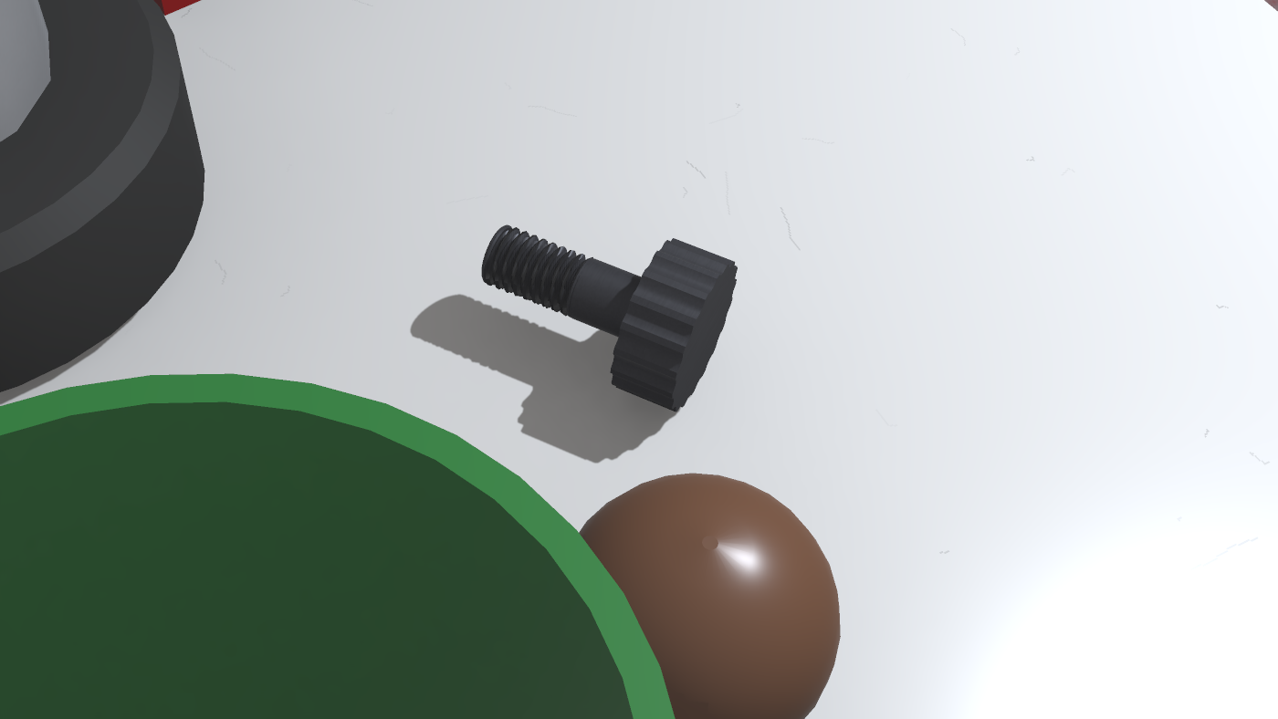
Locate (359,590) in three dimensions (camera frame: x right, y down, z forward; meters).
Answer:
(-0.027, 0.022, 0.136)

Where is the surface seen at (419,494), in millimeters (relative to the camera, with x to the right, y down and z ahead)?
(-19, 12, 122)

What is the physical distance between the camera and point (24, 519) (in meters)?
0.123

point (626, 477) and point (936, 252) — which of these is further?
point (936, 252)

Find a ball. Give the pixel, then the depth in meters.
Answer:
[723,594], 0.192 meters

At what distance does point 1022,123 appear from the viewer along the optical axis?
0.319 m

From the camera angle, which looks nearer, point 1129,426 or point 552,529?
point 552,529

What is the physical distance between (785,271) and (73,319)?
133 mm

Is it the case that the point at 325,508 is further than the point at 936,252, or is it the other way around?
the point at 936,252

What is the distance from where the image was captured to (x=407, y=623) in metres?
0.137

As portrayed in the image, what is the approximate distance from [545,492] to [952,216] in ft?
0.358

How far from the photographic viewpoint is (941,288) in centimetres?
28.7

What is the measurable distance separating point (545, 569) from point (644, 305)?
0.132m

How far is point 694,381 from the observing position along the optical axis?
262 millimetres

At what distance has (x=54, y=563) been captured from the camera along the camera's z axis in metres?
0.129

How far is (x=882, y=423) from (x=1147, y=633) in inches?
2.28

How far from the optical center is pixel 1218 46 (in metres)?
0.342

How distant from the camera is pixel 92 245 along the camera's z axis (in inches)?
9.61
